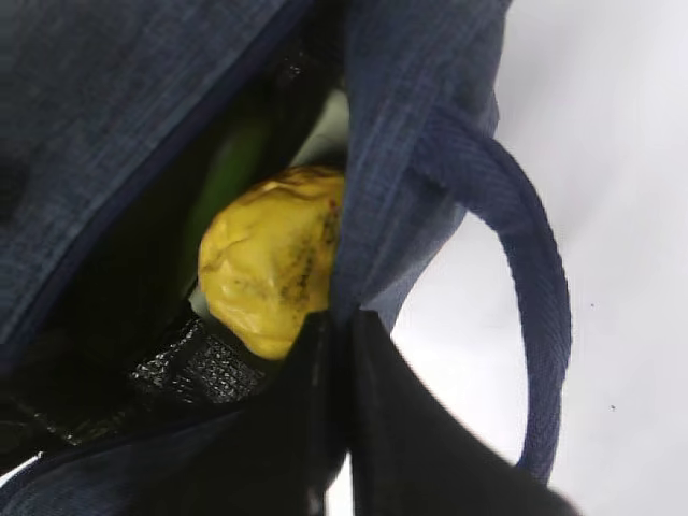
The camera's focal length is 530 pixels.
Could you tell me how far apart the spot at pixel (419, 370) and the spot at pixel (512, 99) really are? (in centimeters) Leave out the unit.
17.3

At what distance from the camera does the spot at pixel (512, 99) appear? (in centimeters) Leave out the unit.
32.0

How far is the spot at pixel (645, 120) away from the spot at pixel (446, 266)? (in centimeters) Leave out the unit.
14.3

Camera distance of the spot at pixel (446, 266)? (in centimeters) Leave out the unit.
32.1

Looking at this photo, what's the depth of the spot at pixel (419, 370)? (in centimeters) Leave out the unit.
32.2

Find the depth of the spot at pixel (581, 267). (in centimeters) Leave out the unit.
31.2

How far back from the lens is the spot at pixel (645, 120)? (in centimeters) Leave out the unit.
31.1

